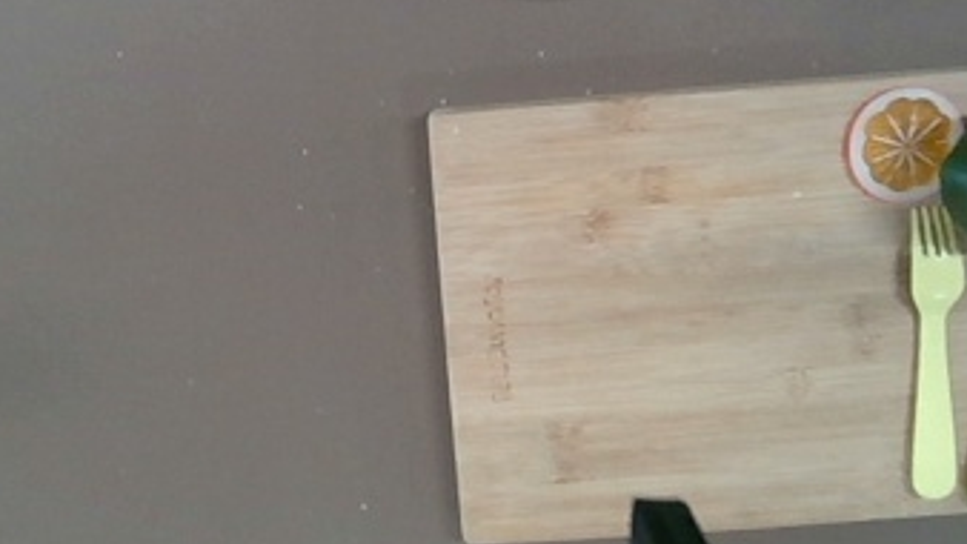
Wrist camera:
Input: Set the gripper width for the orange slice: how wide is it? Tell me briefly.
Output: Just about 4.9 centimeters.
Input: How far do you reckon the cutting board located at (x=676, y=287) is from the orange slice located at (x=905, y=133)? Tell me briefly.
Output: approx 13.4 centimeters
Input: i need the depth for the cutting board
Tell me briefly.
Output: Somewhere near 56.3 centimeters.
